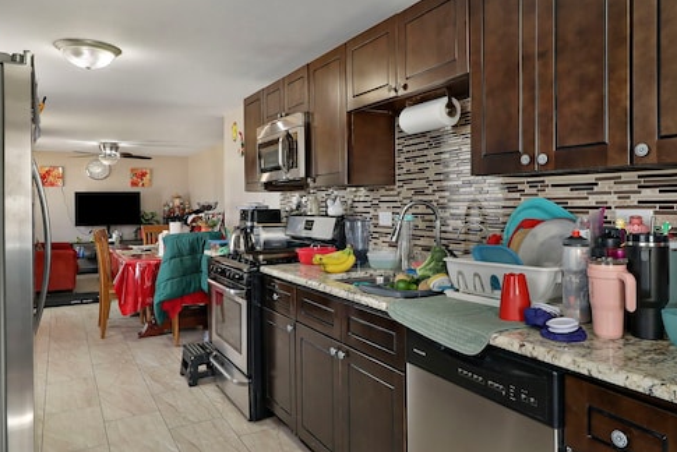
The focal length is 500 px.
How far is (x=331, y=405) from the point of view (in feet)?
7.27

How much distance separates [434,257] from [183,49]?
2.25 m

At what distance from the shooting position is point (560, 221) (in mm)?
1802

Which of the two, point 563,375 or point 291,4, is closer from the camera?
point 563,375

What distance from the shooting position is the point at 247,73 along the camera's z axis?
387cm

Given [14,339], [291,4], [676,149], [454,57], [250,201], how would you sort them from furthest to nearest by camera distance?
[250,201] → [291,4] → [454,57] → [14,339] → [676,149]

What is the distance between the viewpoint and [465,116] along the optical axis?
7.97 ft

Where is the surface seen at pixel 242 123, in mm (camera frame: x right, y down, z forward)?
(-1001, -1078, 5273)

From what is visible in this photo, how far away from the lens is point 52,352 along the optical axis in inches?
175

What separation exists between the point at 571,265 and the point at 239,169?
14.5 ft

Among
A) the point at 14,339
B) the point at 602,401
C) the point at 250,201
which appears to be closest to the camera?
the point at 602,401

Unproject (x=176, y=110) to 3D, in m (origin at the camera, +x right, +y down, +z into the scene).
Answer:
(-1.74, -1.25, 5.48)

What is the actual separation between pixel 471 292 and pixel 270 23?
1.93 meters

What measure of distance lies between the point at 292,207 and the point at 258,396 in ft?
5.51

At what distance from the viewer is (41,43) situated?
3.20 meters

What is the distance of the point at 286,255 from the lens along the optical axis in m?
3.02

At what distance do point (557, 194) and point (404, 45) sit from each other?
1002 mm

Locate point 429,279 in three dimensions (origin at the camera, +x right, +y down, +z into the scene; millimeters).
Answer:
(371, 217, 2015)

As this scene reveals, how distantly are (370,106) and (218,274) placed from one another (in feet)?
5.07

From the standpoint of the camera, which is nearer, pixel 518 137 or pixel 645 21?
pixel 645 21

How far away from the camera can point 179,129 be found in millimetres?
6758

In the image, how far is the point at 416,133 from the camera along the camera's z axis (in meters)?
2.60

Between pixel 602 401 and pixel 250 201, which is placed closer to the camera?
pixel 602 401
